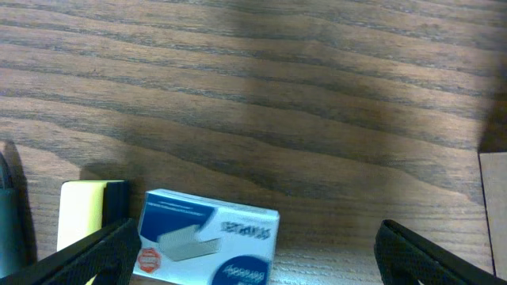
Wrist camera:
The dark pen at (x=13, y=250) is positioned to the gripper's left.
